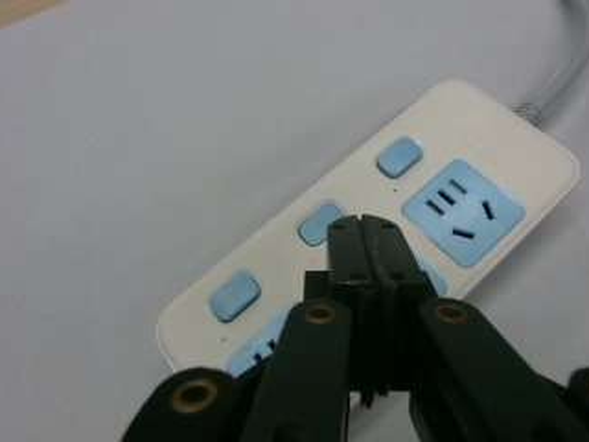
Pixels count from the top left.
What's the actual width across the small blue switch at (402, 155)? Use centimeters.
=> 1.2 cm
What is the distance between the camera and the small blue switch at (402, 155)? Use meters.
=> 0.161 m
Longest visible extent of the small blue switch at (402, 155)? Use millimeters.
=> 19 mm
